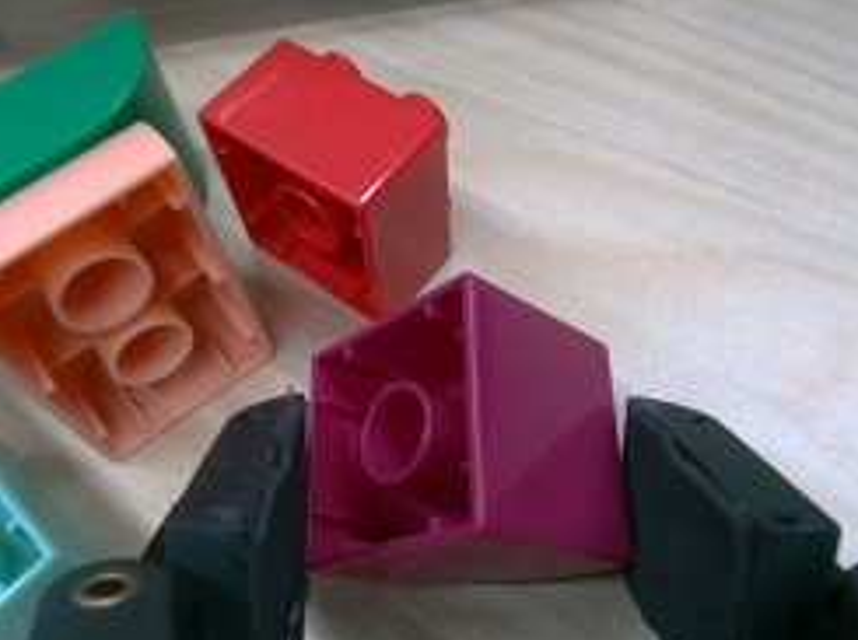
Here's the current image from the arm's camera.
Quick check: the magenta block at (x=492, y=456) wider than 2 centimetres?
Yep.
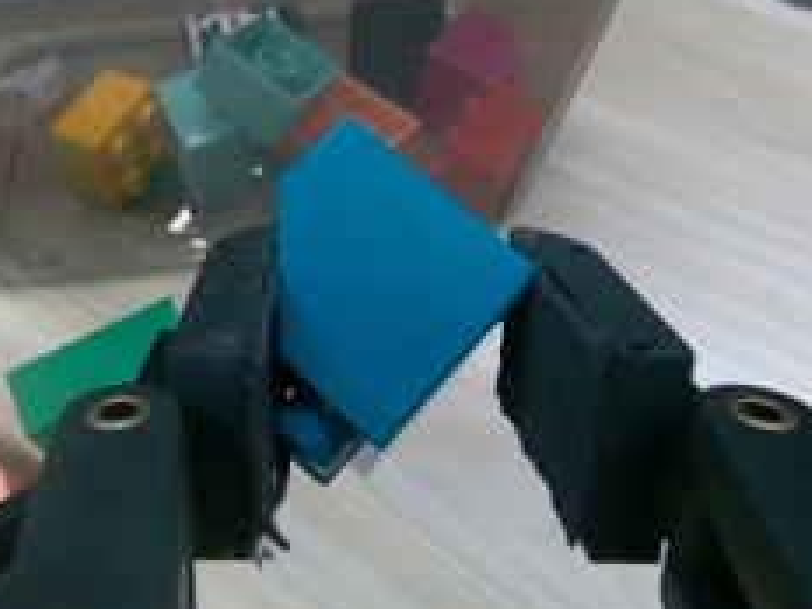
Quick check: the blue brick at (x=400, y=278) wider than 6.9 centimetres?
Nope.
